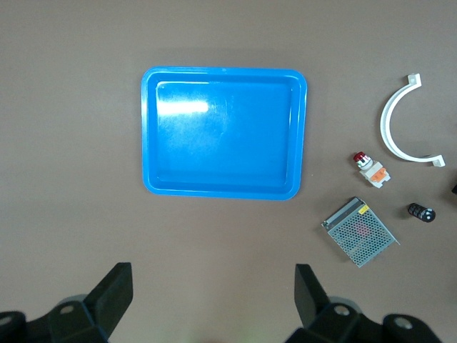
Give the depth of the blue tray at <222, 72> relative to the camera. (Unit: meters) Just the number.
0.55

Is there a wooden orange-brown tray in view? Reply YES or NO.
NO

